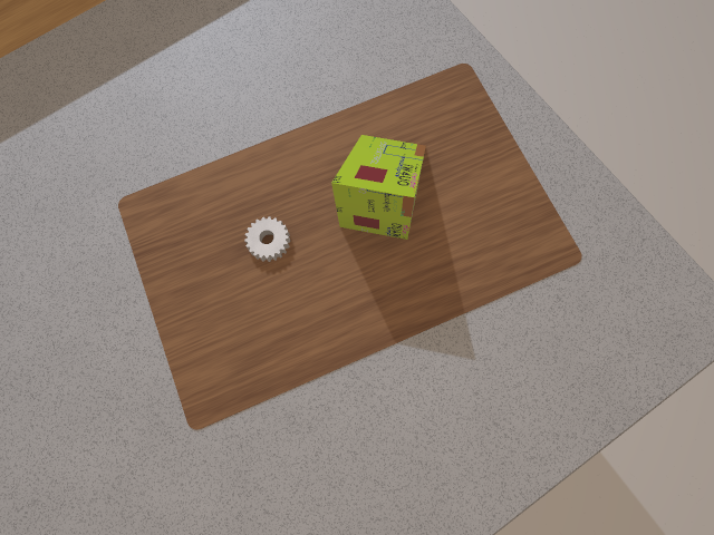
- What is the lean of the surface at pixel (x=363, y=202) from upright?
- 0°
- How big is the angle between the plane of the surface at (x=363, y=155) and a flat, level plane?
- 44°
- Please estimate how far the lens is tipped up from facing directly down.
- 17°
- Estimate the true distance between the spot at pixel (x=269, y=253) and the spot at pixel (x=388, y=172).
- 17 centimeters
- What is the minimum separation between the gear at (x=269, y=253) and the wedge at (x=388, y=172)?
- 6 centimeters
